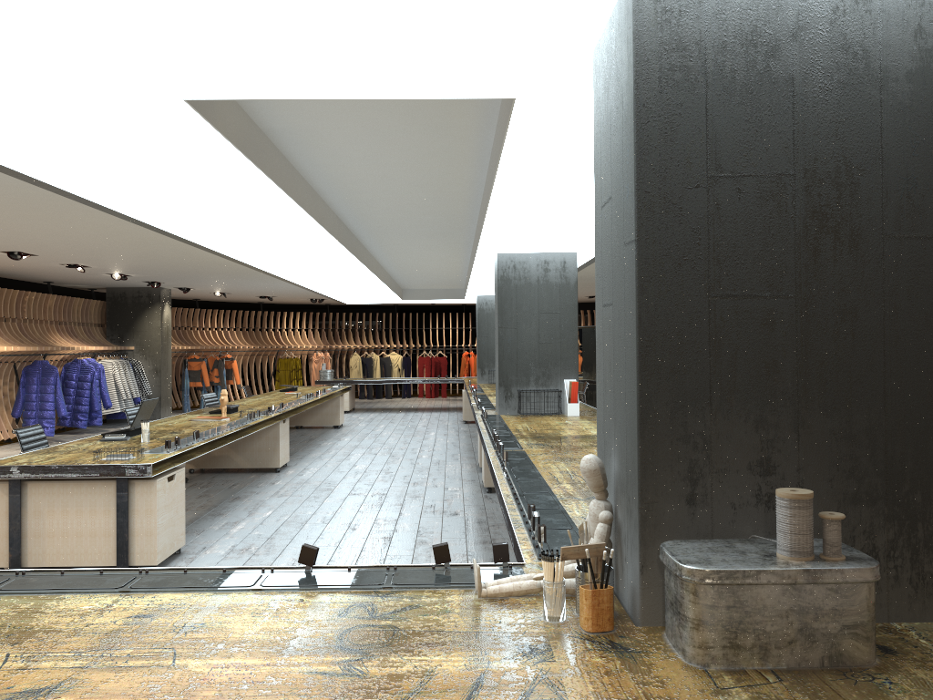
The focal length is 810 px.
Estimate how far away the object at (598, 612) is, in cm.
217.4
